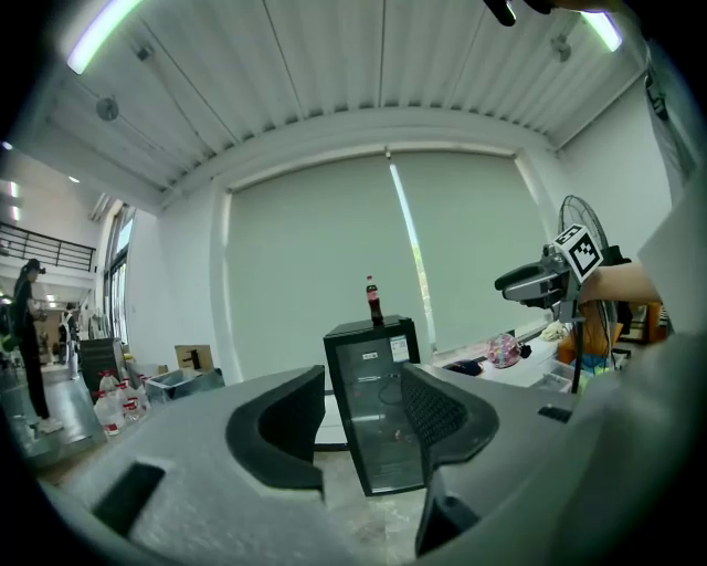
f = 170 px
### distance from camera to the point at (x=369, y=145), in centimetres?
133.3

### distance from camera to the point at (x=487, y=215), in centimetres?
132.6

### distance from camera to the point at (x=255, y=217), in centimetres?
141.7

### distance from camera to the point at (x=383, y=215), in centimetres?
136.4

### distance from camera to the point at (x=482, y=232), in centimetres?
131.2

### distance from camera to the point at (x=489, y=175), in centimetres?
137.0

